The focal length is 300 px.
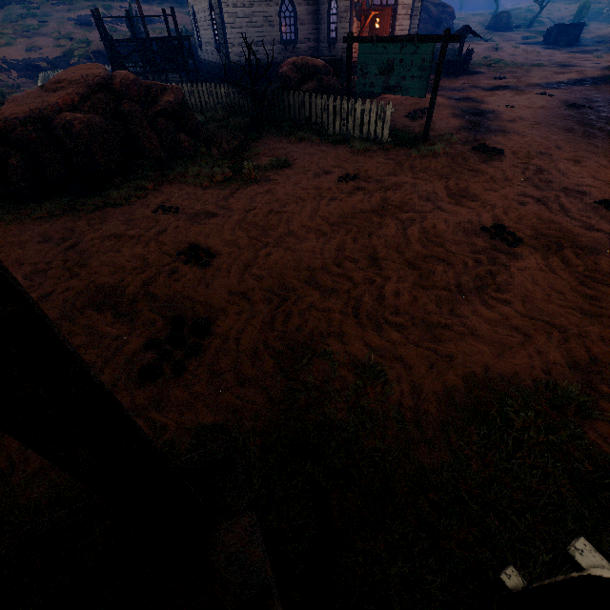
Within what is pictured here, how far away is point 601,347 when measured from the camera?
3.12 metres

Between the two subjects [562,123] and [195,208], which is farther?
[562,123]

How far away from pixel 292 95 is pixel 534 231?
8.59 m

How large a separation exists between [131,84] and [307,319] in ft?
24.7

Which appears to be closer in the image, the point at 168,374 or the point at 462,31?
the point at 168,374

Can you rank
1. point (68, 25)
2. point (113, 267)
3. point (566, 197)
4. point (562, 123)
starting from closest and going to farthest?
point (113, 267), point (566, 197), point (562, 123), point (68, 25)

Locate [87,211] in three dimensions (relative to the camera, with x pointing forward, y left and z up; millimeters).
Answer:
(6047, 4318, 1861)

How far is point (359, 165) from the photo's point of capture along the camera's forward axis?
743 cm

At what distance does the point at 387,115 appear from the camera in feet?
26.8

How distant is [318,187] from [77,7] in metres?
44.8

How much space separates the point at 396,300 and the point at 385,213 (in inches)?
95.5

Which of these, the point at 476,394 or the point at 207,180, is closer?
the point at 476,394

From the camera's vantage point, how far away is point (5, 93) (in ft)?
64.4

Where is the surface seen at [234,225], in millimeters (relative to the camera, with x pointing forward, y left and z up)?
(5422, 1245, 1415)

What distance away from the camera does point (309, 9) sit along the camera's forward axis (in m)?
18.5

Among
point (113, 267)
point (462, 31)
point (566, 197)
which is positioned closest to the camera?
point (113, 267)

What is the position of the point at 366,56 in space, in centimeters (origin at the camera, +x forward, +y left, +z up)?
(879, -177, 715)

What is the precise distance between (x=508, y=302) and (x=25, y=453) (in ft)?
16.7

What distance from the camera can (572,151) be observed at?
7.69 meters

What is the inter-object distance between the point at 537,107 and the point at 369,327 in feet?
44.5

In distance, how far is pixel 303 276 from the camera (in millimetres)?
4188

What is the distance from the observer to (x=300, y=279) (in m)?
4.14

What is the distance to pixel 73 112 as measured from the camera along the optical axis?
638 cm
